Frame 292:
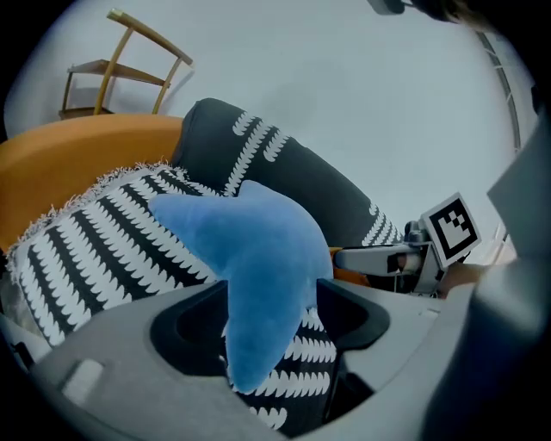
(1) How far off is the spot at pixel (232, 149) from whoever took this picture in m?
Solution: 0.374
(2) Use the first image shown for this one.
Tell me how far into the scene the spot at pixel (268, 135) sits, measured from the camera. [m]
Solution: 0.369
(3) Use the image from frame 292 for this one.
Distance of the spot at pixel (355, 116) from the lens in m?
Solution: 0.388
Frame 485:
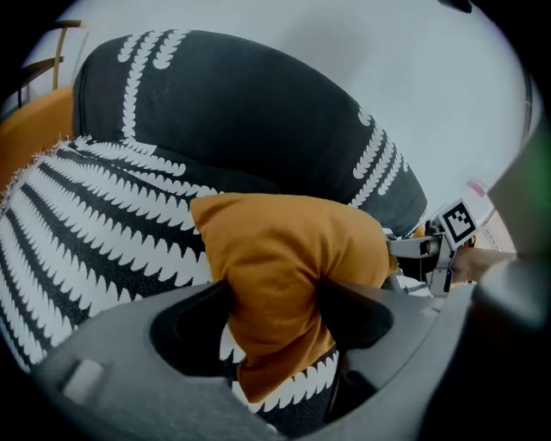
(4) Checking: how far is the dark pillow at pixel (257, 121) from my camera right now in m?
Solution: 0.214
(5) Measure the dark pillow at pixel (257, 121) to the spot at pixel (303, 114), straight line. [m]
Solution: 0.092
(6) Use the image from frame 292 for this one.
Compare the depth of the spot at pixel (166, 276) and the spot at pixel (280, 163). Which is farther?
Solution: spot at pixel (280, 163)
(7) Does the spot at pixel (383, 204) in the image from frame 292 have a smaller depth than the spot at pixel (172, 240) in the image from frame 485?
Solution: Nope.
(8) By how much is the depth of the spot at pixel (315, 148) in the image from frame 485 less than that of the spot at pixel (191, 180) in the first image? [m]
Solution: 0.153
